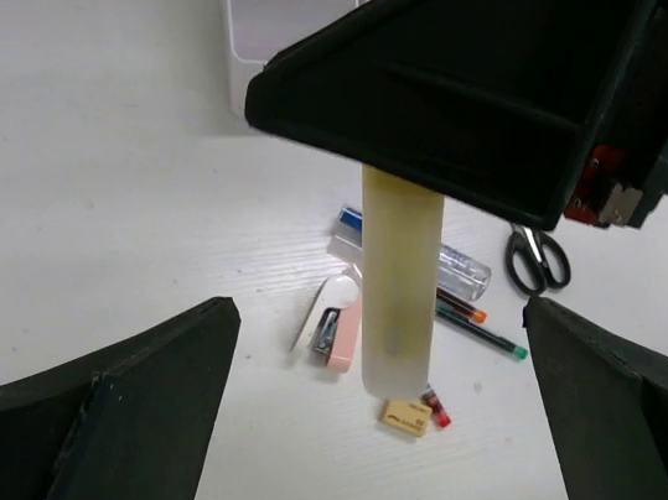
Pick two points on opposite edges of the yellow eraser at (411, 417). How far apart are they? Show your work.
Real size ≈ 3.3 cm
Opposite edges: (386, 406), (427, 424)
Size in the image = sqrt((427 - 386)^2 + (424 - 406)^2) = 45 px
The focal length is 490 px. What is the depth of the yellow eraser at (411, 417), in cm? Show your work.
Depth = focal length * real size / size in the image = 490 * 3.3 / 45 = 35.9 cm
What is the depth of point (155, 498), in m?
0.101
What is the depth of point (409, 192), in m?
0.126
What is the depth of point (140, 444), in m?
0.095
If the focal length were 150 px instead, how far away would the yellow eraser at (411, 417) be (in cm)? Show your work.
Depth = focal length * real size / size in the image = 150 * 3.3 / 45 = 11.0 cm
